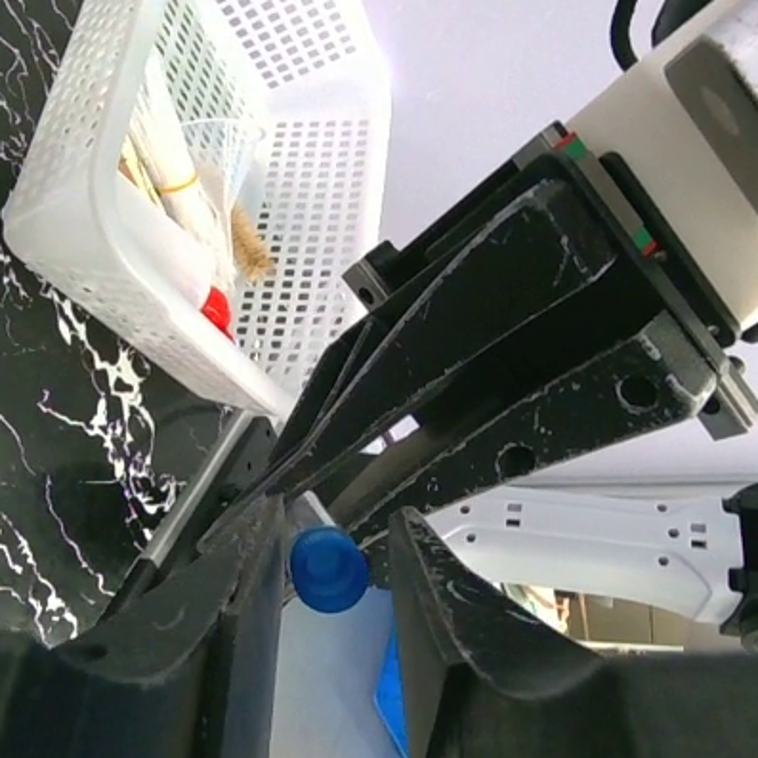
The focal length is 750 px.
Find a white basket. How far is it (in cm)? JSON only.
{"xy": [264, 41], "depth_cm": 57.8}
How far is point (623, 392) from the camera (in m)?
0.156
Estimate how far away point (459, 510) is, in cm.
45.2
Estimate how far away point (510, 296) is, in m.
0.156
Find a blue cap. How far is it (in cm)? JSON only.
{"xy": [329, 562], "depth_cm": 12.6}
